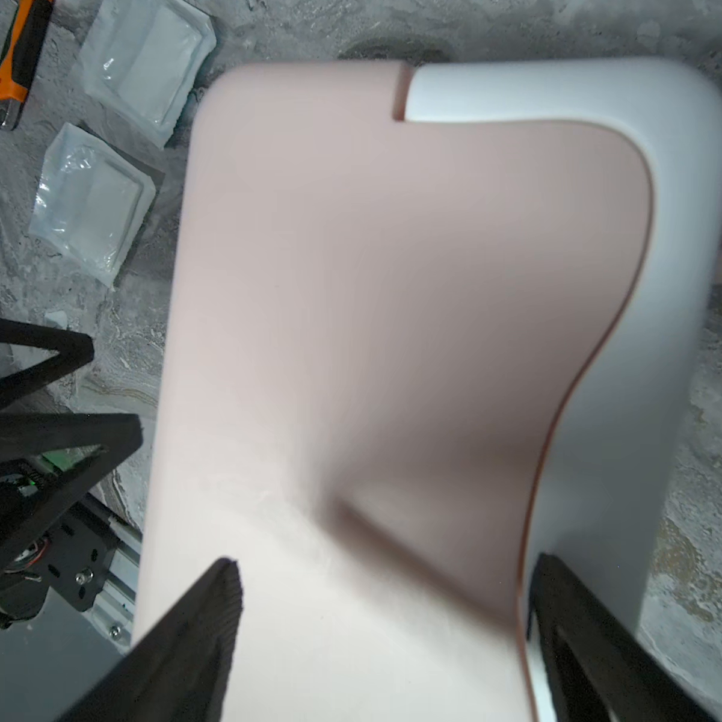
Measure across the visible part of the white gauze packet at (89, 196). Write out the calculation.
True size ≈ 9.3 cm
Edges: (61, 253), (113, 149)
Apparent size = √((113 − 61)² + (253 − 149)²) = 116 px
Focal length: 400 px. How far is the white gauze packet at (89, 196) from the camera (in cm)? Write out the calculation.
Depth = focal length × true size ÷ apparent size = 400 × 9.3 ÷ 116 = 32.1 cm
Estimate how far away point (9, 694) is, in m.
0.380
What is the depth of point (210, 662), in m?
0.081
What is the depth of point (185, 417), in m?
0.130
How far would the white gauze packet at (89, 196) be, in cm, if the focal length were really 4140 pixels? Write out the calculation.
Depth = focal length × true size ÷ apparent size = 4140 × 9.3 ÷ 116 = 331.9 cm
